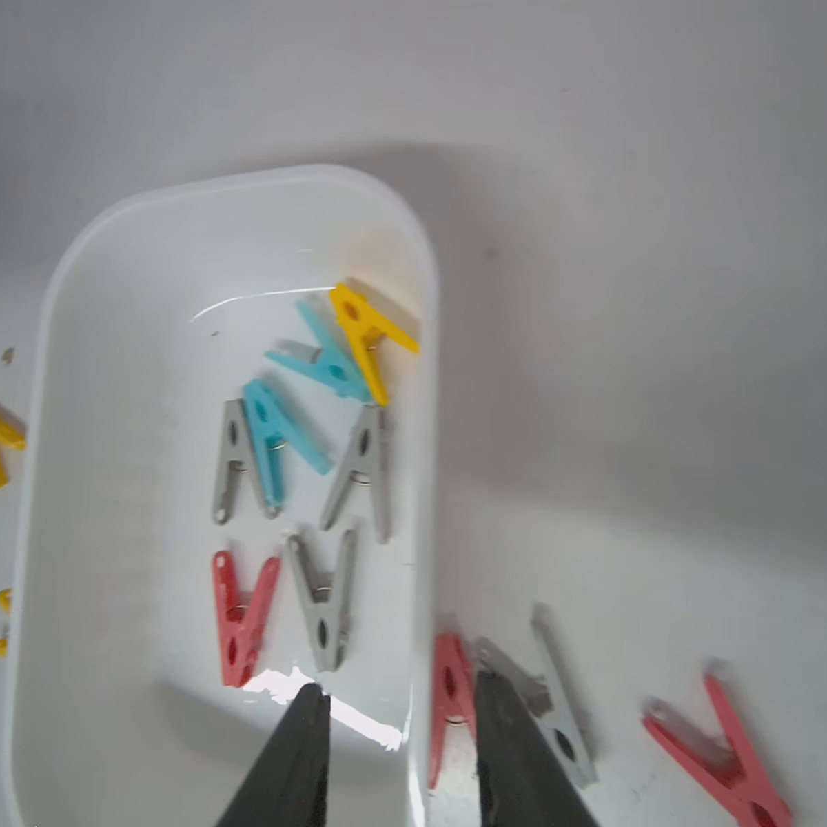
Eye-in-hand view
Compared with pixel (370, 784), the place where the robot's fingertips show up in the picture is higher.
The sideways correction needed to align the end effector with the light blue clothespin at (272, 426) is 41mm to the left.
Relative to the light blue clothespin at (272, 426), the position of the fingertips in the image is lower.
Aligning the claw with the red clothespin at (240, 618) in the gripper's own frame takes 55mm to the left and 79mm down.
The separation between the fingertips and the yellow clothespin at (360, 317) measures 142mm.
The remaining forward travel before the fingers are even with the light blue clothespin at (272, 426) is 126mm.
